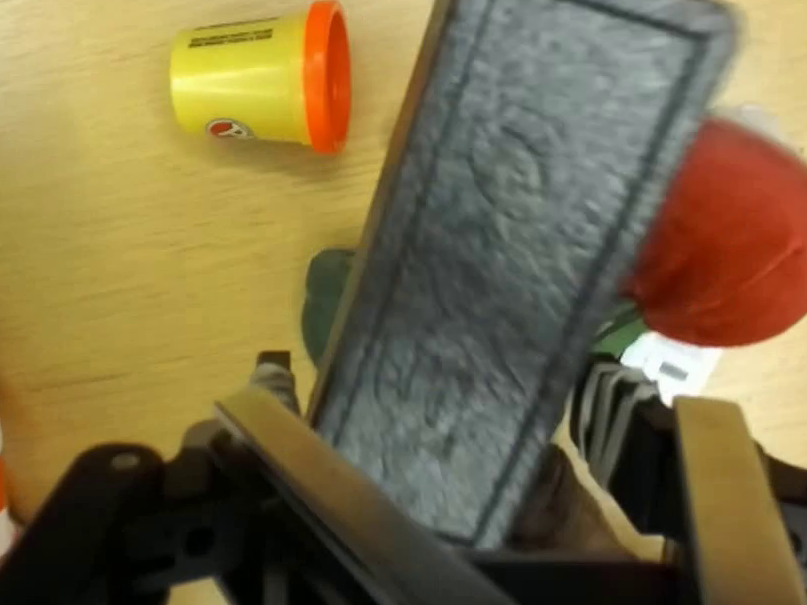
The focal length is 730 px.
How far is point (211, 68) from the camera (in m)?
0.258
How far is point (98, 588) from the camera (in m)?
0.086
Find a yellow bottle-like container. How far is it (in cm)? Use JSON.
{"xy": [260, 72], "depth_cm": 25.3}
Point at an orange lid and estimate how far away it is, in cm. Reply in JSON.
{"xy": [326, 50], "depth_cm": 24.7}
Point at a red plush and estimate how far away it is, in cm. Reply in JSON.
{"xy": [731, 280], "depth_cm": 22.9}
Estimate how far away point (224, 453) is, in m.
0.116
